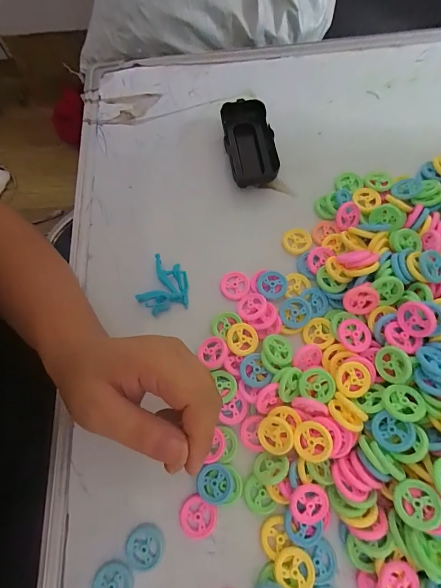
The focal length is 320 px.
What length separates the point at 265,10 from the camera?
1.909 ft

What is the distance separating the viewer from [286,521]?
0.823 ft

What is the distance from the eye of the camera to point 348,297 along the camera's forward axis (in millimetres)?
287

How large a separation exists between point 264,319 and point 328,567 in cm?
19.7

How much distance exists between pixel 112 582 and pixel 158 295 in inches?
9.10

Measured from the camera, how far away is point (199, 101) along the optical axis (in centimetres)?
41.2

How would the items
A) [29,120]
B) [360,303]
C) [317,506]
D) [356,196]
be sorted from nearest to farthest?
1. [317,506]
2. [360,303]
3. [356,196]
4. [29,120]

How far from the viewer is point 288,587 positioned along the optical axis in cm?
23.4

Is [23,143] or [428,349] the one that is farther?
[23,143]

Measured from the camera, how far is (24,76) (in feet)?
3.430

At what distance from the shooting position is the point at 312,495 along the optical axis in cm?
24.8

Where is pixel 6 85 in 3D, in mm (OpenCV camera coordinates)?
(-751, -730, 1113)

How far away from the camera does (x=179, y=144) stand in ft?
1.332

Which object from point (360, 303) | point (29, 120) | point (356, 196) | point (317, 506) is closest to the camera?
point (317, 506)

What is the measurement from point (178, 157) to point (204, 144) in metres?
0.039

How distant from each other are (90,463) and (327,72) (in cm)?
52.0

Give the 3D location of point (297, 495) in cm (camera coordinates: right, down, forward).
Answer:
(5.9, 15.4, 24.4)

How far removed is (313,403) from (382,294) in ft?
0.387

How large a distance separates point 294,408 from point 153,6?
0.702m

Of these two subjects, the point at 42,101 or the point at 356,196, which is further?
the point at 42,101

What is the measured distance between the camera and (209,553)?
0.252 meters

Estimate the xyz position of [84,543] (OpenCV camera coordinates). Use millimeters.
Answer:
(-112, 207, 263)

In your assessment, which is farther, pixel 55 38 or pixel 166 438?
pixel 55 38
